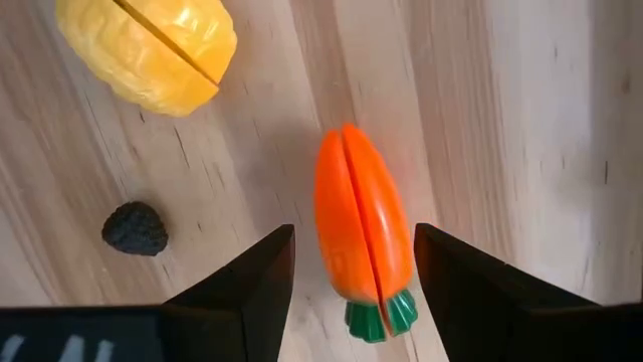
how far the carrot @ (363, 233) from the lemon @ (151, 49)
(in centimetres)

They're about 9.1 centimeters apart.

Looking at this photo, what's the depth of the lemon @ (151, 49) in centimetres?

It's roughly 9.5 centimeters from the lens.

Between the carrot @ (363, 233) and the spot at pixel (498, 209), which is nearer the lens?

The carrot @ (363, 233) is nearer the lens.

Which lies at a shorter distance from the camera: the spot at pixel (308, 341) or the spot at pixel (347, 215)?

The spot at pixel (347, 215) is nearer the lens.

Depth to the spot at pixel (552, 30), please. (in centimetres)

13.2 centimeters, roughly.

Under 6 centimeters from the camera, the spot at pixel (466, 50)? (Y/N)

N

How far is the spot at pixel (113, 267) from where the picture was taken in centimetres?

Around 17.0 centimeters.

